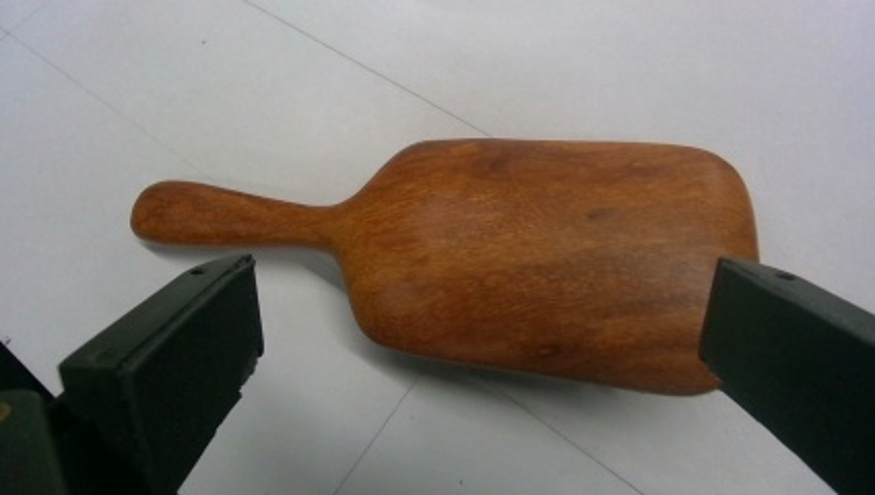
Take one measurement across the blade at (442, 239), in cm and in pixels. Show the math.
True size: about 7.9 cm
Opposite edges: (425, 355), (458, 141)
Size in the image = sqrt((458 - 425)^2 + (355 - 141)^2) = 217 px
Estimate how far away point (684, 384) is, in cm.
12.8
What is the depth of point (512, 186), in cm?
15.2
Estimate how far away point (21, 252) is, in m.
0.21
